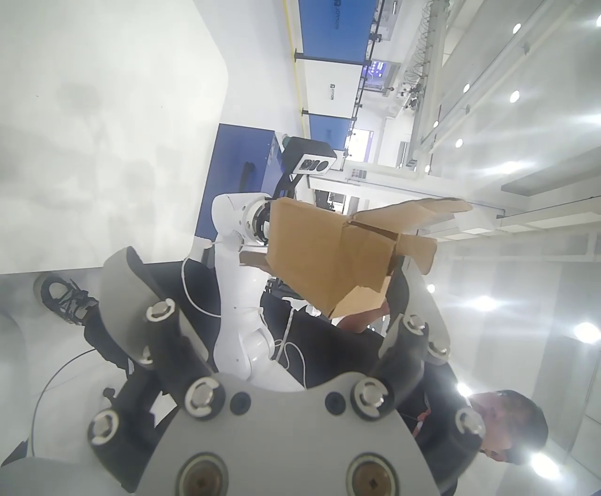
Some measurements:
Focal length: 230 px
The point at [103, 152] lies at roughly 35.8 centimeters from the camera.
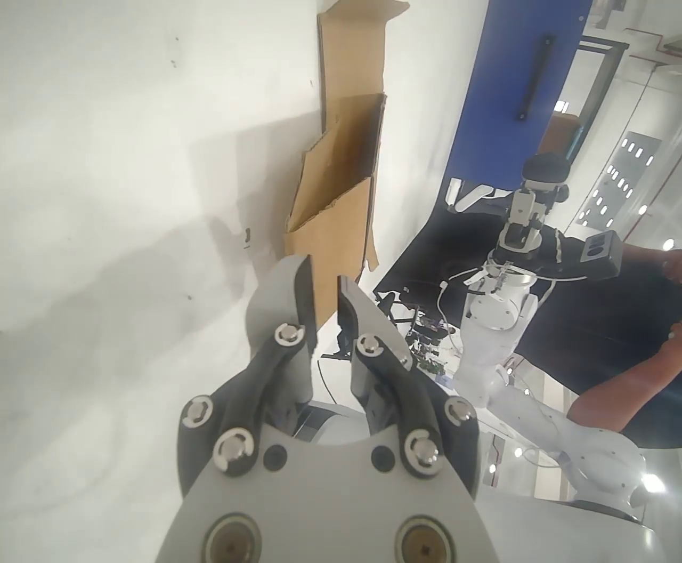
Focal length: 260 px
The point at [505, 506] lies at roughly 36.8 centimeters from the camera.
